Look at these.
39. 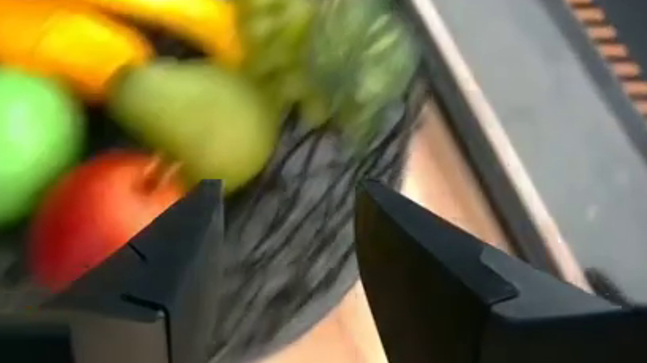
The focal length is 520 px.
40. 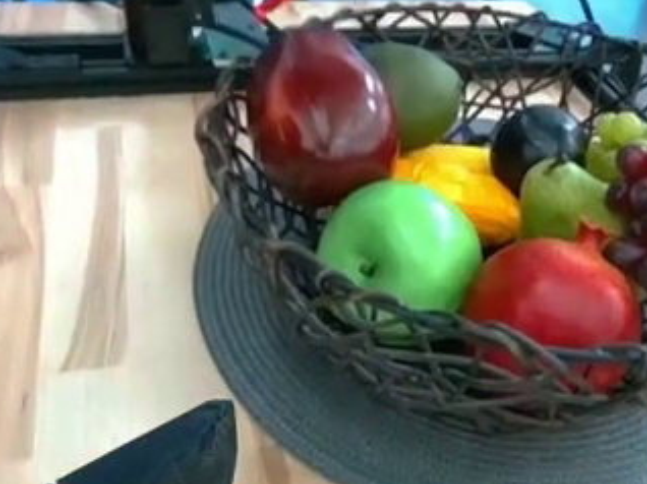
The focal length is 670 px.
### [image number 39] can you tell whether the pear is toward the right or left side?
Left

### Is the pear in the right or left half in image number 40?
Right

